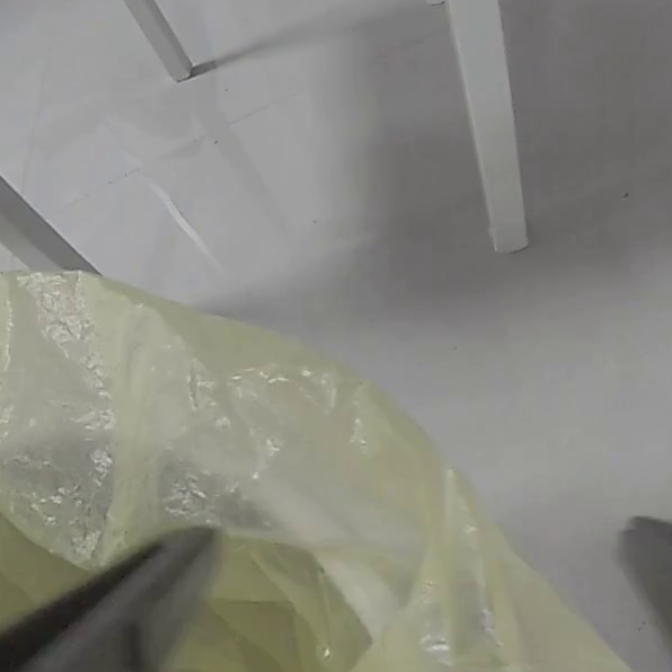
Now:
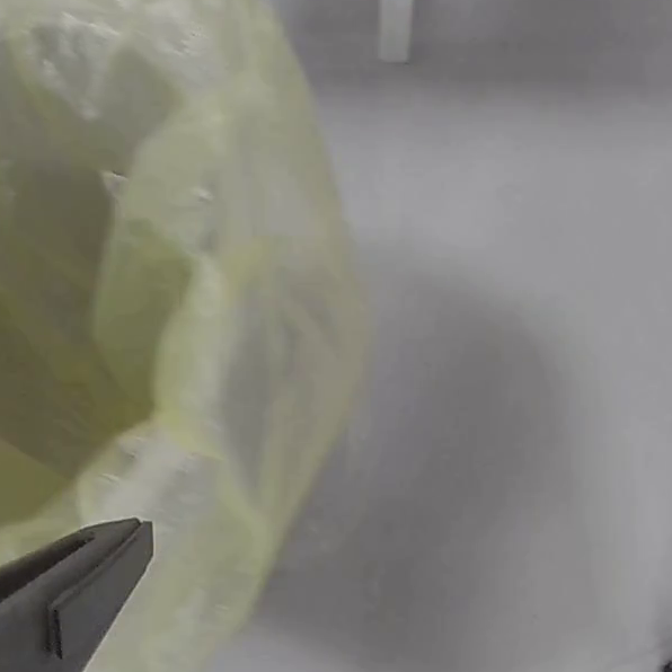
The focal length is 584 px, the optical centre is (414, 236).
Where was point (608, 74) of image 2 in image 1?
out of view
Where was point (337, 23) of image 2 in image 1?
[437, 215]
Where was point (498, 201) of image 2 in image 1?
out of view
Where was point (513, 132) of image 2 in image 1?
out of view
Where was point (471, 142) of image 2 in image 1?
[629, 328]
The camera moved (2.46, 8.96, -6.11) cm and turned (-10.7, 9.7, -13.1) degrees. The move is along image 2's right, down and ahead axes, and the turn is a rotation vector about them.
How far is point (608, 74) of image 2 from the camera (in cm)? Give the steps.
Same point in image 1: out of view, so can't triangulate
Depth by eye ≈ 51.5 cm
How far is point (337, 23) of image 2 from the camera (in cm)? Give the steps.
Same point in image 1: (437, 215)
Lens distortion: too large to triangulate
Depth by eye ≈ 52.8 cm
